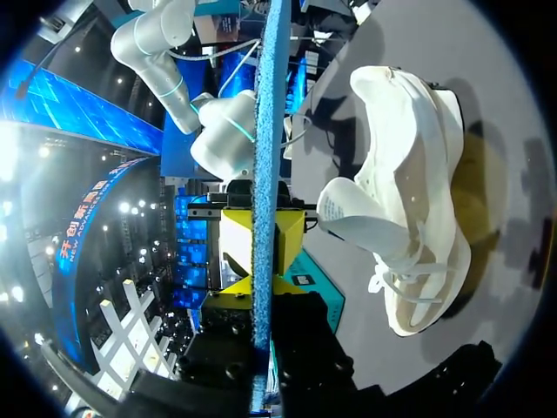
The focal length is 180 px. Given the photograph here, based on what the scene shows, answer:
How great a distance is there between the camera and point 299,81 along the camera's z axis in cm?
201.2

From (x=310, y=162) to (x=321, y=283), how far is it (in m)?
0.406

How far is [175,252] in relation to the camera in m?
6.155

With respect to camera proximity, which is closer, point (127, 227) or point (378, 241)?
point (378, 241)

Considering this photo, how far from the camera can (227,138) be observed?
0.300 m

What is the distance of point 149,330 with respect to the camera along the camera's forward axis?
3742mm

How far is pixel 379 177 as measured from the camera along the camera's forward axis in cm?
15.6

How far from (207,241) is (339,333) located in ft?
21.274

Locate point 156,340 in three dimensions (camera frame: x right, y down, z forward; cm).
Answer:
(-402.6, 459.3, 417.2)

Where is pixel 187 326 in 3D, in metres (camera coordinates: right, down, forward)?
(-3.642, 5.092, 6.111)

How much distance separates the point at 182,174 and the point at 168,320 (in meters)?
6.526

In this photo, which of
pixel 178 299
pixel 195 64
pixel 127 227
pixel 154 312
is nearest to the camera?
pixel 195 64

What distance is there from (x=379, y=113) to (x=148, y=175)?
20.888 feet

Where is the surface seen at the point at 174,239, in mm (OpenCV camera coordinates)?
(-3634, 1135, 6112)

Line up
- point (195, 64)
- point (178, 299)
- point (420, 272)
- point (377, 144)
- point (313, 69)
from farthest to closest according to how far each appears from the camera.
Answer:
point (178, 299) → point (313, 69) → point (195, 64) → point (377, 144) → point (420, 272)

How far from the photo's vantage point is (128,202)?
4107 millimetres

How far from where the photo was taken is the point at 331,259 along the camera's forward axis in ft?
1.478

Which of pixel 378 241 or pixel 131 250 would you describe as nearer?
pixel 378 241

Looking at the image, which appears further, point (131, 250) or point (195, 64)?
point (131, 250)

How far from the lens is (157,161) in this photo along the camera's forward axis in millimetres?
5213

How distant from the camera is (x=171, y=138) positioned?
193.3cm

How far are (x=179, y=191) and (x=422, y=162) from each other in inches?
273.22

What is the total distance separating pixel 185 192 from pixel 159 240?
209.2 centimetres
